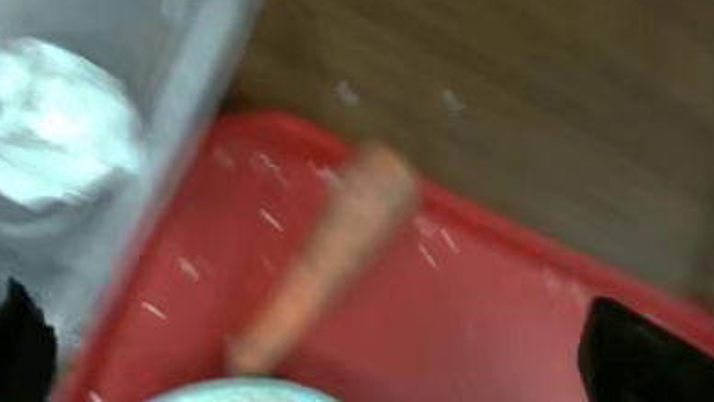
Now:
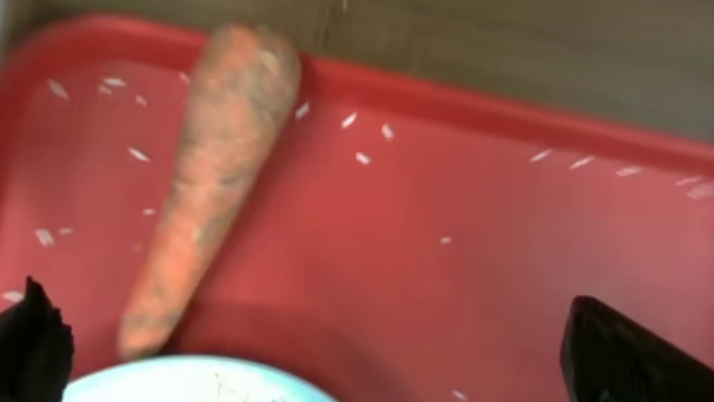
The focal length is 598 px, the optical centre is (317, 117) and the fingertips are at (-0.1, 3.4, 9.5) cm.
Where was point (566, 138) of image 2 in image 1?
[571, 271]
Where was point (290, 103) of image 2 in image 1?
[408, 212]
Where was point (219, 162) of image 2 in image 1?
[351, 245]
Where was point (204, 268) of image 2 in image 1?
[314, 321]
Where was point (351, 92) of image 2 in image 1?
[435, 209]
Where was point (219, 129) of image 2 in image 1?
[361, 221]
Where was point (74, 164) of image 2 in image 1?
[223, 218]
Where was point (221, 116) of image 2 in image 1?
[364, 212]
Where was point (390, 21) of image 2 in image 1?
[461, 157]
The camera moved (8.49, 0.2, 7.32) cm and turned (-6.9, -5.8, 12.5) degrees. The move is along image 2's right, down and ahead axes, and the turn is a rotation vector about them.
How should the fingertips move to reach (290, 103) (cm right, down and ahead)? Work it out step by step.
In image 1: (408, 212)
Lens distortion: small
Corrected for the turn = (408, 212) rotated by (6.9, 5.8, -12.5) degrees = (480, 112)
Parallax in x = 480 - 290 = 190 px
Pixels from centre = 480 - 317 = 163 px
Depth = (focal length * move right - pixels from centre * move ahead) / parallax = (598 * 8.49 - 163 * 7.32) / 190 = (5077.02 - 1193.16) / 190 = 3883.86 / 190 = 20.4 cm
Right of the camera = (x - centre x) * depth / focal length = (290 - 317) * 20.4 / 598 = -0.9 cm
Down from the camera = (y - centre y) * depth / focal length = (103 - 117) * 20.4 / 598 = -0.5 cm
From the fingertips = (right, down, depth) - fingertips = (-0.9, -0.5, 20.4) - (-0.1, 3.4, 9.5) = (-0.8, -3.9, 10.9) cm
If I closed now, would that point be between the fingertips? no
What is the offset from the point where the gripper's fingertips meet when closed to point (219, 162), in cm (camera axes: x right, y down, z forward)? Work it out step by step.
In image 1: (351, 245)
Lens distortion: small
Corrected for the turn = (351, 245) rotated by (6.9, 5.8, -12.5) degrees = (430, 156)
Parallax in x = 430 - 219 = 211 px
Pixels from centre = 430 - 317 = 113 px
Depth = (focal length * move right - pixels from centre * move ahead) / parallax = (598 * 8.49 - 113 * 7.32) / 211 = (5077.02 - 827.16) / 211 = 4249.86 / 211 = 20.1 cm
Right of the camera = (x - centre x) * depth / focal length = (219 - 317) * 20.1 / 598 = -3.3 cm
Down from the camera = (y - centre y) * depth / focal length = (162 - 117) * 20.1 / 598 = 1.5 cm
From the fingertips = (right, down, depth) - fingertips = (-3.3, 1.5, 20.1) - (-0.1, 3.4, 9.5) = (-3.2, -1.9, 10.6) cm
If I closed now, would that point be between the fingertips? no
